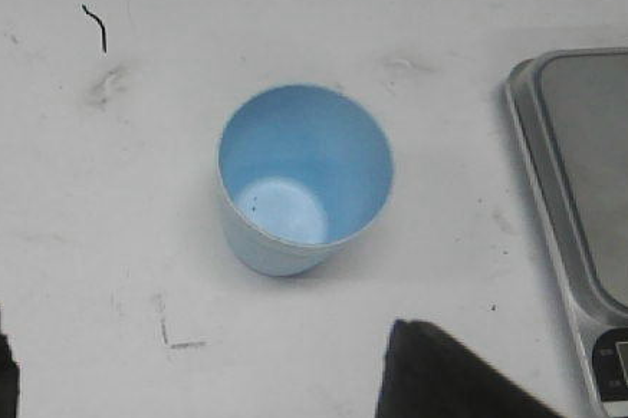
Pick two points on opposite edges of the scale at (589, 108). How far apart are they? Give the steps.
Physical size ≈ 17.5 cm
Edges: (588, 50), (588, 388)
Apparent size = 388 - 50 = 338 px
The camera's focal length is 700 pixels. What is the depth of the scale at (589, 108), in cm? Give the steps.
Distance = focal length × physical size / apparent size = 700 × 17.5 / 338 = 36.2 cm
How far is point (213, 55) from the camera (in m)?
0.41
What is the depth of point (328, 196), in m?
0.36
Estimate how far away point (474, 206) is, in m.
0.38
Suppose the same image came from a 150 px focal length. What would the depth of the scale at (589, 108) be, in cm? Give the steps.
Distance = focal length × physical size / apparent size = 150 × 17.5 / 338 = 7.8 cm
